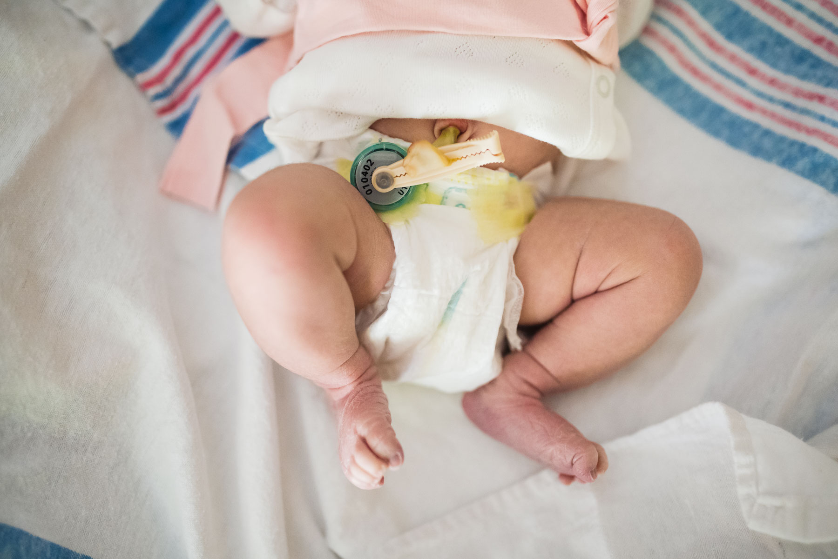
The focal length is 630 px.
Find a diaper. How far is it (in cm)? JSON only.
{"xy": [442, 286], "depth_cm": 31.4}
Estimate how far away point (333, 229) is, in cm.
28.4
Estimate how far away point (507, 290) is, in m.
0.34
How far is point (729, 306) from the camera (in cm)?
35.9
